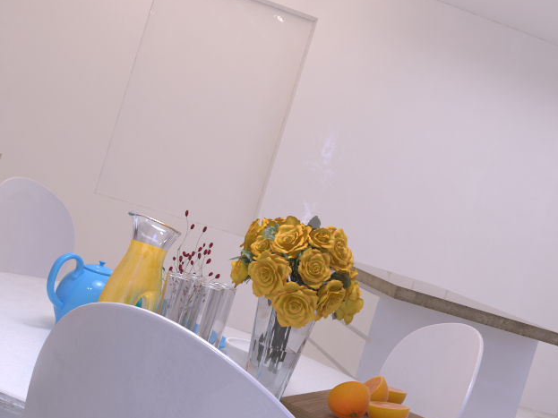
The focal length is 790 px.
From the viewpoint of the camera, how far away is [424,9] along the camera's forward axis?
6.29m

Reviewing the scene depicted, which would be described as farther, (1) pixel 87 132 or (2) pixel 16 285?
(1) pixel 87 132

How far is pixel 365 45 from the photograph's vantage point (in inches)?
244

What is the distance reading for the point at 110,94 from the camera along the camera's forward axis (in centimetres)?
583

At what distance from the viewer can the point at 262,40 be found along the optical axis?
20.3 feet

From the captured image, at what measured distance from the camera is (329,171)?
6.21 meters

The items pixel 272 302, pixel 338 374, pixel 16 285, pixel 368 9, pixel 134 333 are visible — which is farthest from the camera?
pixel 368 9

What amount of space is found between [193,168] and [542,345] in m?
3.24

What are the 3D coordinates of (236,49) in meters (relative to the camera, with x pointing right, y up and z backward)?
(-0.33, 1.23, -6.14)

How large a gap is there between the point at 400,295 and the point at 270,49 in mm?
3814

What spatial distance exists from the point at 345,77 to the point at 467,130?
1101 millimetres

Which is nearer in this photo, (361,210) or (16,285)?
(16,285)

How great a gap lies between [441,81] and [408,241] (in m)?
1.29

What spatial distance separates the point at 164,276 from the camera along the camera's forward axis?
19.7 ft

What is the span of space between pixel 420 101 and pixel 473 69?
51 cm

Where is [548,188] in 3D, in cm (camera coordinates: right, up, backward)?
(222, 17, -660)

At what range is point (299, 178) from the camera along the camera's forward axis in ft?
20.2

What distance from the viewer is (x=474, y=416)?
2965mm

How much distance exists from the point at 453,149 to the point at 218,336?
17.3 ft

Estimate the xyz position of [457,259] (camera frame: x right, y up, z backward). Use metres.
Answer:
(1.44, -0.41, -6.47)

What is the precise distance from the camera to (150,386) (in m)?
0.73

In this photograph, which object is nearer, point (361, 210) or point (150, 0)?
point (150, 0)

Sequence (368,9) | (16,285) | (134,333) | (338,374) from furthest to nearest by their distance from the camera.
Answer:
1. (368,9)
2. (338,374)
3. (16,285)
4. (134,333)
